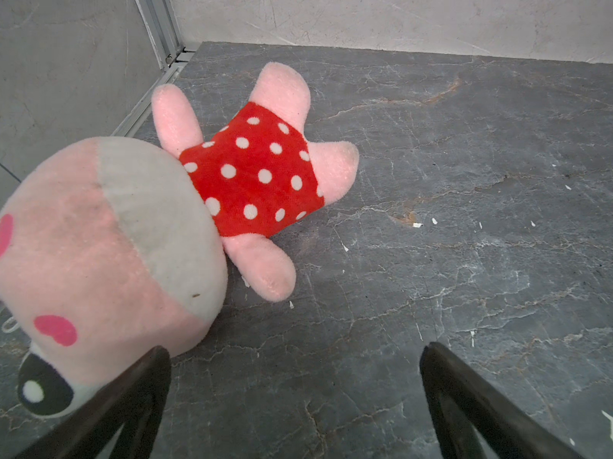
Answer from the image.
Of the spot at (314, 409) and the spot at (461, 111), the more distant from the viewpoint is the spot at (461, 111).
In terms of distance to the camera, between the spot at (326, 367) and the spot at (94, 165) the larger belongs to the spot at (326, 367).
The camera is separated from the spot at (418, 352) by 0.15 m.
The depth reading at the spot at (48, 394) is 0.11 m.
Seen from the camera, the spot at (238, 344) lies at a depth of 0.15 m.
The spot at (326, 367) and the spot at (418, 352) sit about 0.05 m from each other.
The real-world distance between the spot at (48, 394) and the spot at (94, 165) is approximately 0.10 m.
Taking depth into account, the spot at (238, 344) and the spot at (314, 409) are 0.05 m apart.
